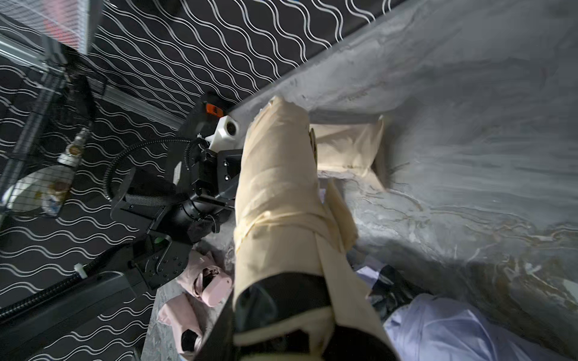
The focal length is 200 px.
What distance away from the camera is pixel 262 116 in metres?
0.139

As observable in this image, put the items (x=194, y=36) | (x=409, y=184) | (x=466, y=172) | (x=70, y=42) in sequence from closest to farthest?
(x=466, y=172) < (x=409, y=184) < (x=70, y=42) < (x=194, y=36)

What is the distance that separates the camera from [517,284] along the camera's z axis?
0.154 m

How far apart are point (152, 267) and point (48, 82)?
0.611 meters

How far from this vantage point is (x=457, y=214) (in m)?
0.187

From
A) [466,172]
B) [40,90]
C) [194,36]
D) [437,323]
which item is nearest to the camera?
[437,323]

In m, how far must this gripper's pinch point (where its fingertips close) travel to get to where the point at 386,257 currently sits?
0.172

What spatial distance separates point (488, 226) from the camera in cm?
17.2

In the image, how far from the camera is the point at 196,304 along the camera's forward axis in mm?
465

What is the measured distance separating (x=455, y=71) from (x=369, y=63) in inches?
4.40

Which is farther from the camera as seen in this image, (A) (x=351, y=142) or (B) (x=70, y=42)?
(B) (x=70, y=42)

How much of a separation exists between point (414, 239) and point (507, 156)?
101 mm

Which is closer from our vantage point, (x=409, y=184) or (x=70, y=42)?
(x=409, y=184)

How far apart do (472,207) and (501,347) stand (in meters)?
0.099

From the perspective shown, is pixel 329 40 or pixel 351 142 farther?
pixel 329 40

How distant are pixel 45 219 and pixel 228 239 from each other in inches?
21.07

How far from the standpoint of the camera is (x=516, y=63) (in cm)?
18.6

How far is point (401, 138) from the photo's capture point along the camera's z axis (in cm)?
24.0

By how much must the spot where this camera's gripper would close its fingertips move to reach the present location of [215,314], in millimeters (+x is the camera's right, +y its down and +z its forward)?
(-130, 208, 310)

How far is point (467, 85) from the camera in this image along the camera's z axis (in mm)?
208

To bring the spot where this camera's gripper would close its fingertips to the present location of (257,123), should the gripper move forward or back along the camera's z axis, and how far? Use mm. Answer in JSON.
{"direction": "forward", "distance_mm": 45}

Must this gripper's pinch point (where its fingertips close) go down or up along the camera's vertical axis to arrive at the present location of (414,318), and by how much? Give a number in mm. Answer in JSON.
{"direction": "down", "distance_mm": 51}

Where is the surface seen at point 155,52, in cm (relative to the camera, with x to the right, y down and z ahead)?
(-30.8, -28.6, 49.9)

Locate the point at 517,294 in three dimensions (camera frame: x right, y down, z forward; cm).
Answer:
(18.0, 8.3, 15.3)

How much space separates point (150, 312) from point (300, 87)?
0.830 m

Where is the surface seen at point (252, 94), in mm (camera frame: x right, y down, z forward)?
(-75, -206, 546)

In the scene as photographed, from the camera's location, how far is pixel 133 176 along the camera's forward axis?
305 mm
